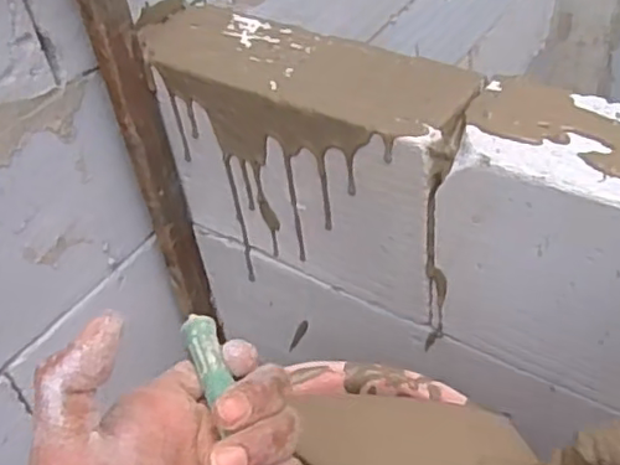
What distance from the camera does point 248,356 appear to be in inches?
12.57

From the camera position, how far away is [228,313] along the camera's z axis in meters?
0.824

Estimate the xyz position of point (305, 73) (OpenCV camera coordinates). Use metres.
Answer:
(-0.003, -0.127, 0.576)

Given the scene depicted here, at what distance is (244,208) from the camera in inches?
27.04

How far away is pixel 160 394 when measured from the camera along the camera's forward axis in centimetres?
30.3

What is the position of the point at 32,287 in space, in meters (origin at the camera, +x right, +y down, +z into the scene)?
(-0.246, 0.048, 0.656)

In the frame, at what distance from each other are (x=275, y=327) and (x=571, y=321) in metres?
0.354

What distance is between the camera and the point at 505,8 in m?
1.386

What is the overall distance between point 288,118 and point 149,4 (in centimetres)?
19.4

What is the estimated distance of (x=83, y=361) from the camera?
9.92 inches

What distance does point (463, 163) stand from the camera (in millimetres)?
491

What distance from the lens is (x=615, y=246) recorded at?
45.7 centimetres

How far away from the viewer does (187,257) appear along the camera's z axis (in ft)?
2.515

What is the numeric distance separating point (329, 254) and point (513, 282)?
181 mm

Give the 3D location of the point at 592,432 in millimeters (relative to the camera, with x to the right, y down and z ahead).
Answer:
(140, 99, 362)

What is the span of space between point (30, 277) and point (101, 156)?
0.123 metres
